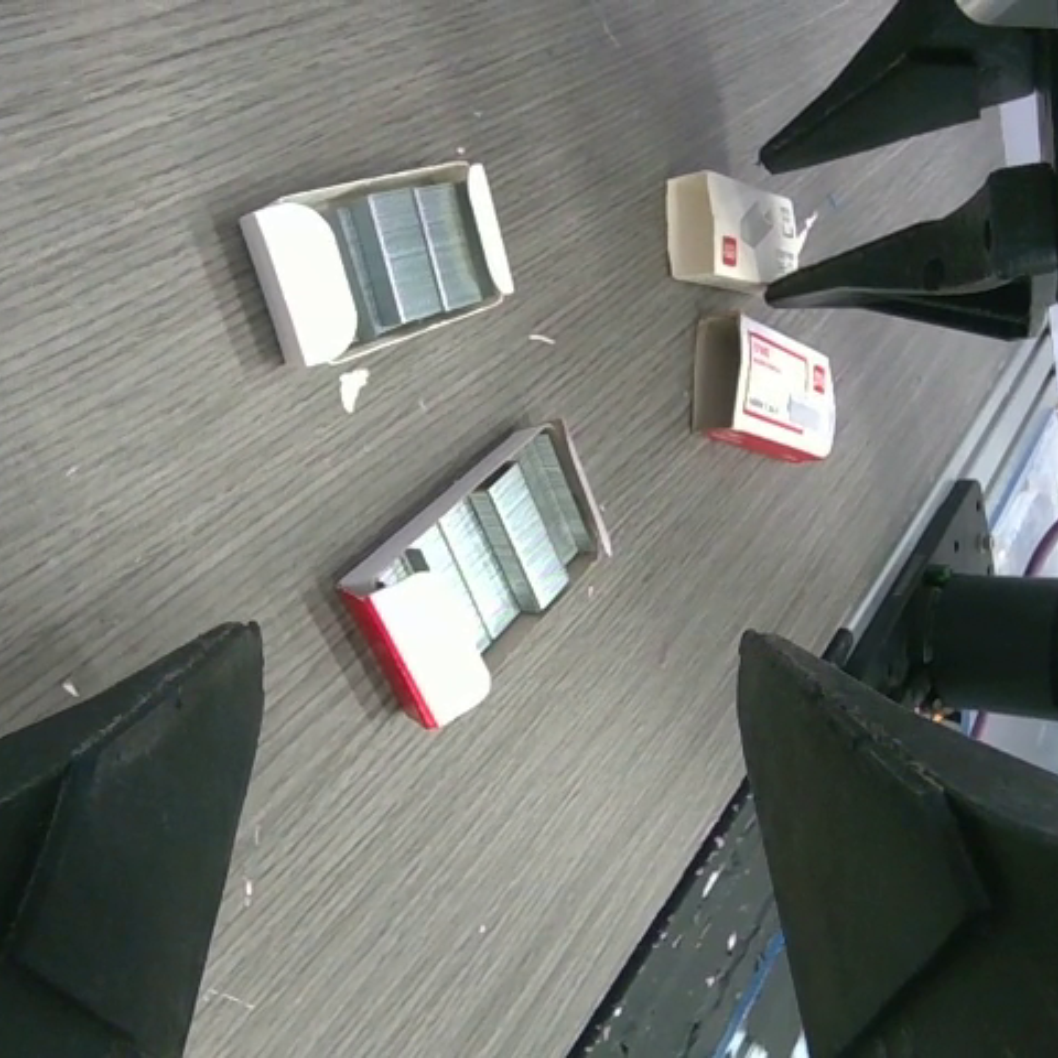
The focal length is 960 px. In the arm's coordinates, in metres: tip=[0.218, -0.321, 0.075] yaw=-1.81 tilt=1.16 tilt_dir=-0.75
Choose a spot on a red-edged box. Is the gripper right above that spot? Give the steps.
Red-edged box: at (439, 629)
Spot straight below the gripper: (270, 635)
Gap right in the image ≈ 0.029 m
Gap up in the image ≈ 0.001 m
Image right, in the arm's axes = (cos(yaw), sin(yaw)) = (cos(-1.81), sin(-1.81)) = (-0.237, -0.972)
Image up, in the arm's axes = (-sin(yaw), cos(yaw)) = (0.972, -0.237)
Move = gap right × image right + gap up × image up = 0.029 × (-0.237, -0.972) + 0.001 × (0.972, -0.237) = (-0.006, -0.028) m
Target = tip + move = (0.218, -0.321) + (-0.006, -0.028) = (0.212, -0.349) m
Length of the move = √((-0.006)² + (-0.028)²) = 0.029 m
Lined up (within 0.02 m)? 0.029 ≥ 0.02, so no
